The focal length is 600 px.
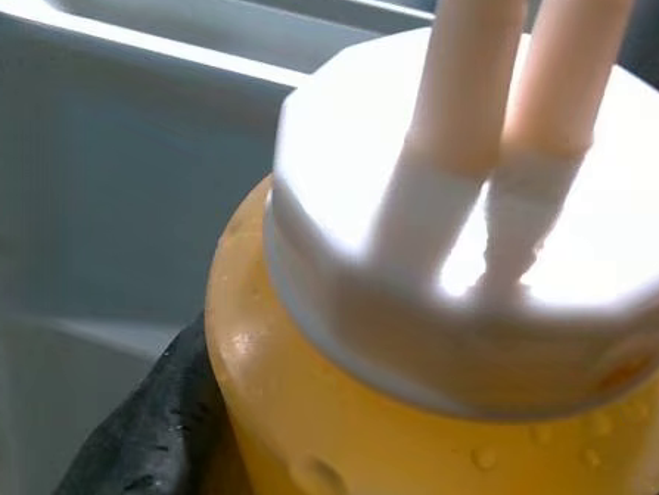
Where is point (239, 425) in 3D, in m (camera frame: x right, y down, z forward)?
(-0.009, 0.018, 0.062)

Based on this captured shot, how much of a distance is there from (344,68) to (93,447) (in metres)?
0.048

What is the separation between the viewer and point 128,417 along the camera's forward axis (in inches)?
2.54

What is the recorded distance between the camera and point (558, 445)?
0.182 feet

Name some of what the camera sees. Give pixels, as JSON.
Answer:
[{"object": "white cap", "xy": [499, 224]}, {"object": "orange-yellow bottle", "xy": [468, 419]}]

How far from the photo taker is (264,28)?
1.094ft

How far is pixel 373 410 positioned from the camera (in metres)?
0.056

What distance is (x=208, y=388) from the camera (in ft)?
0.217

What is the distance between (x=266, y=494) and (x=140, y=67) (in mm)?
337

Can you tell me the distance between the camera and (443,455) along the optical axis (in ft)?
0.181

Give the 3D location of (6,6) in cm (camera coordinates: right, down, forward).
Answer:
(-18.3, -13.7, 35.9)

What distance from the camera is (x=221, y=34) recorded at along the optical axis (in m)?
0.337

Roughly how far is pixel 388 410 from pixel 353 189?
0.021 metres

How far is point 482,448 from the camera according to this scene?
0.182 feet
